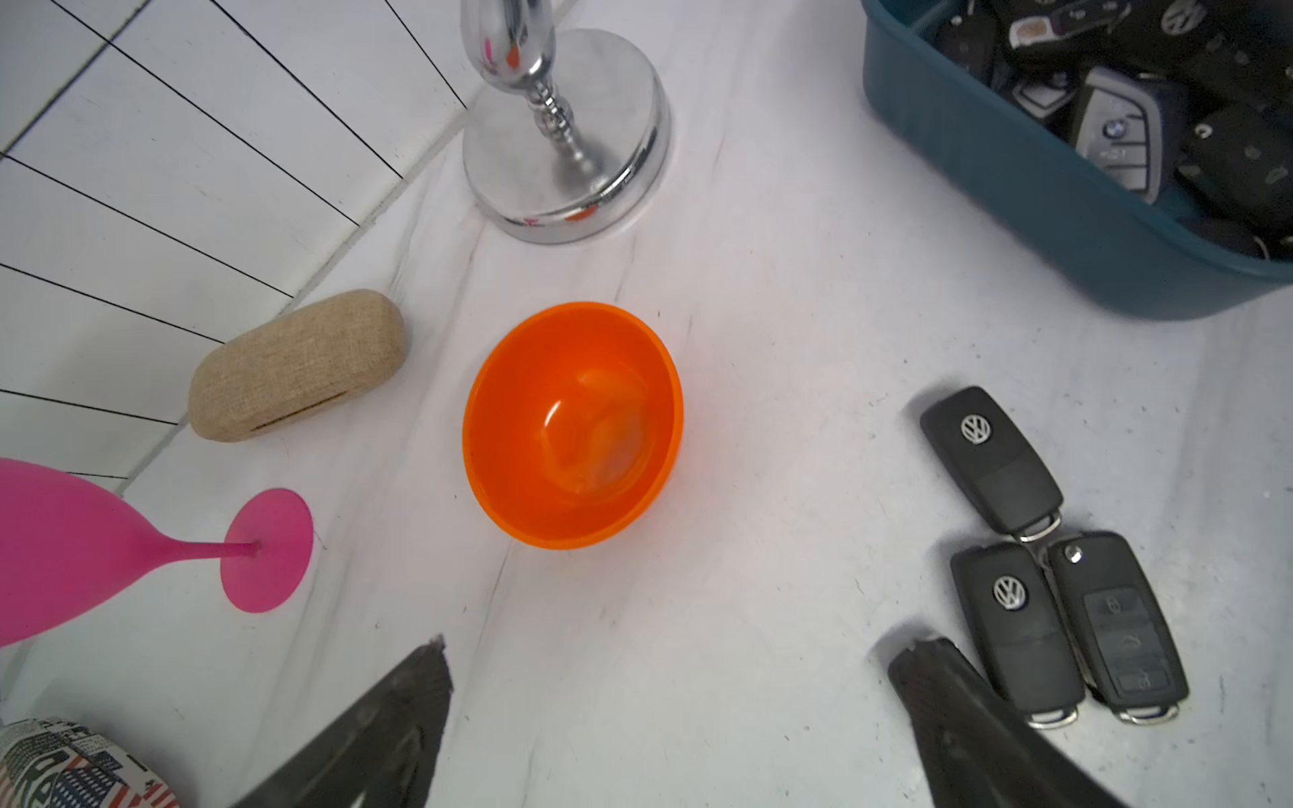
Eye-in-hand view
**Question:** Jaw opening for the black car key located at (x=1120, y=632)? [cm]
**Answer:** I'd say 3.5 centimetres.

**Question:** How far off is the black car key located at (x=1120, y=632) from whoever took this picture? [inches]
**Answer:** Looks like 7.1 inches.

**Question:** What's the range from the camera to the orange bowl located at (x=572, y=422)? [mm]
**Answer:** Maybe 255 millimetres.

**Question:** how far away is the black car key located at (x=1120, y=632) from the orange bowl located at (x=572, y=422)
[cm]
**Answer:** Roughly 25.7 centimetres in a straight line.

